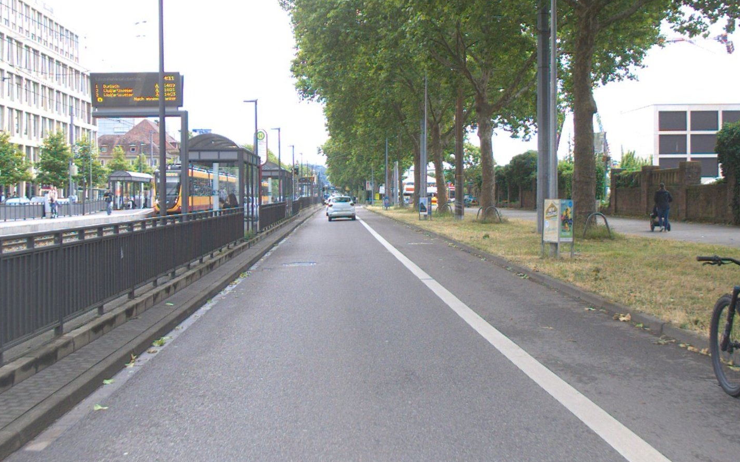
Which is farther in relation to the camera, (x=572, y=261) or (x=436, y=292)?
(x=572, y=261)

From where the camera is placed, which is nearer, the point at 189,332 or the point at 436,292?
the point at 189,332

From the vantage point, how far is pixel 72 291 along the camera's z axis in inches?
322

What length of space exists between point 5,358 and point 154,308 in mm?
4450

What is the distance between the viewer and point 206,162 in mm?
26710

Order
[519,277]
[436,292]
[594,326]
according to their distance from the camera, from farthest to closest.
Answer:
[519,277], [436,292], [594,326]

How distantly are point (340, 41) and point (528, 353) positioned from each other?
32.4m

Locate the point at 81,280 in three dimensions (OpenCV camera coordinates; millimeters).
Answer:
(-2917, 479, 8462)

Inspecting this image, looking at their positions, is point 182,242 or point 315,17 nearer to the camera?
point 182,242

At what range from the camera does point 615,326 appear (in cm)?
978

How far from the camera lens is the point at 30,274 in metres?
7.00

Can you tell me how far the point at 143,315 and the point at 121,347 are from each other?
2.16 meters

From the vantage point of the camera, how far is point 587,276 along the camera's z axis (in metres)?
14.0

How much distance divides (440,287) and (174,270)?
4.29 meters

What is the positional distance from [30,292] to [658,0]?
78.0 ft

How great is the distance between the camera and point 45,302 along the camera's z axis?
7.35 metres

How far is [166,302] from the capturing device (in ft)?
38.1

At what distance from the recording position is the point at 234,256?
20.0 m

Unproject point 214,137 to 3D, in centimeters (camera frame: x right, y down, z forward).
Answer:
(-447, -256, 2402)

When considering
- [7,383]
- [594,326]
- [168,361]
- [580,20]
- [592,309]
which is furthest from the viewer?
[580,20]

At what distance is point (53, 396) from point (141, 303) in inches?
172

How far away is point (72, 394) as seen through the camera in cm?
621

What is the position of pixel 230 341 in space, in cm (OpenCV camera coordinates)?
(-152, 114, 918)
